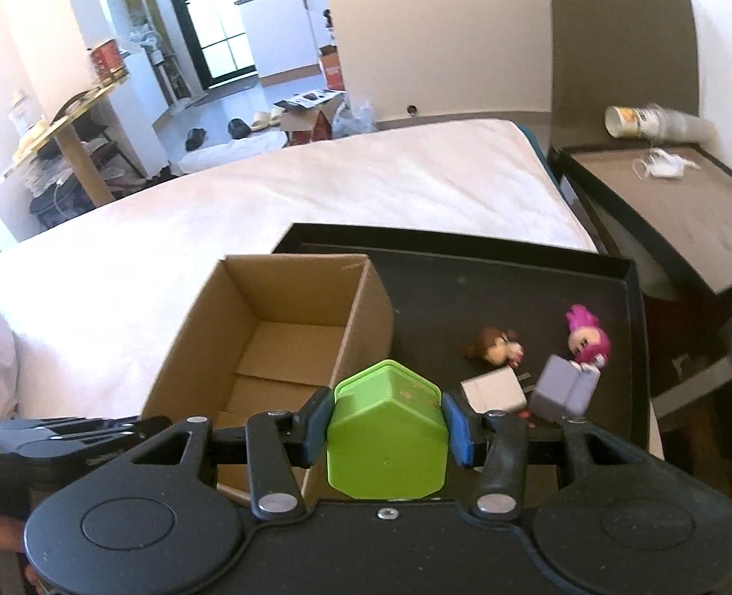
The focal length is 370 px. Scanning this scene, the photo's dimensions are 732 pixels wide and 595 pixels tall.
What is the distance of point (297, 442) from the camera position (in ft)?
0.299

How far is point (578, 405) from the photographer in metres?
0.239

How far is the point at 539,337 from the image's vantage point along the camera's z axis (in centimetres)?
32.4

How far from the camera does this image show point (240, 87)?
261.0 centimetres

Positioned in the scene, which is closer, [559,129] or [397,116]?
[559,129]

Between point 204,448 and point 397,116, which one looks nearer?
point 204,448

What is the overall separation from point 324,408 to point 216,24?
3.535 m

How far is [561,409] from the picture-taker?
0.804 feet

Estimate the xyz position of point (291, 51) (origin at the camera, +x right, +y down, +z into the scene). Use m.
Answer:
(-0.565, -1.786, 2.235)

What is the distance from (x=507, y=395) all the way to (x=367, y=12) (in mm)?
1473

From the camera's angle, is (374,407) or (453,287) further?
(453,287)

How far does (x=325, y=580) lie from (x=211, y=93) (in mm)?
3545

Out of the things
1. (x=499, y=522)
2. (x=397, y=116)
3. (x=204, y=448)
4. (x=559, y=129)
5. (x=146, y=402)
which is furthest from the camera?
(x=397, y=116)

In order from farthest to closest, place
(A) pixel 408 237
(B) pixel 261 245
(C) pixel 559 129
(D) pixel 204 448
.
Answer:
(C) pixel 559 129
(B) pixel 261 245
(A) pixel 408 237
(D) pixel 204 448

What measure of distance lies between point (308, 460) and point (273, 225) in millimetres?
475

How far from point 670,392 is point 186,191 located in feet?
3.231

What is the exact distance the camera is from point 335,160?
23.71 inches

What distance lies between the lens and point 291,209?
543 mm

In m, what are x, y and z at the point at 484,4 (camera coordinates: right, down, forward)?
(0.441, -1.158, 1.062)

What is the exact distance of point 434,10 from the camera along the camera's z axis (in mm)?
1114

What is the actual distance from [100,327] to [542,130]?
166.9 cm

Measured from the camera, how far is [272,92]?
2.319m

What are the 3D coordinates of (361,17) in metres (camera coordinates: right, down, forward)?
(-0.038, -1.101, 1.153)
